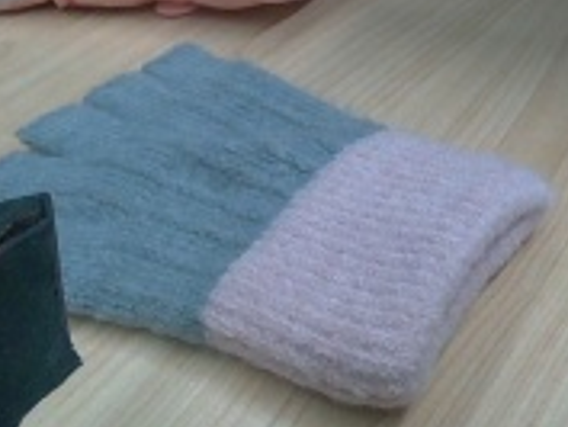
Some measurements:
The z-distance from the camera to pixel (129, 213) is 19.3 centimetres.
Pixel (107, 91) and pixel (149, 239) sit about 7.7 centimetres from each other.
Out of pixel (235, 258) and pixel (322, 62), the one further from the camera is pixel (322, 62).
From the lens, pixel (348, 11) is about 29.4 centimetres away.
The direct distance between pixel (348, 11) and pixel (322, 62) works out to 4.4 centimetres.
